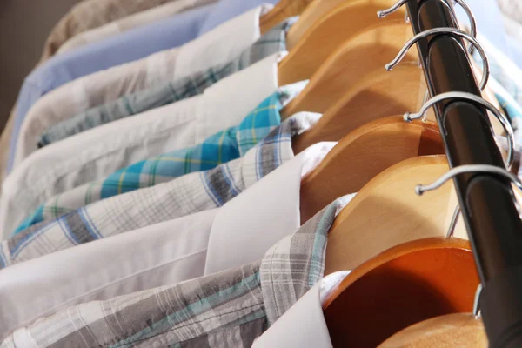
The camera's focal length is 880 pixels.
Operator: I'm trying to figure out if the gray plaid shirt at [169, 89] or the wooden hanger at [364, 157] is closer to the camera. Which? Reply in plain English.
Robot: Looking at the gray plaid shirt at [169, 89] and the wooden hanger at [364, 157], the camera sits closer to the wooden hanger.
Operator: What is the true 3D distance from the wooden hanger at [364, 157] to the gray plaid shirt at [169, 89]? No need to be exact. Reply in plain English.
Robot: Measured in 3D, the distance from the wooden hanger at [364, 157] to the gray plaid shirt at [169, 89] is 10 inches.
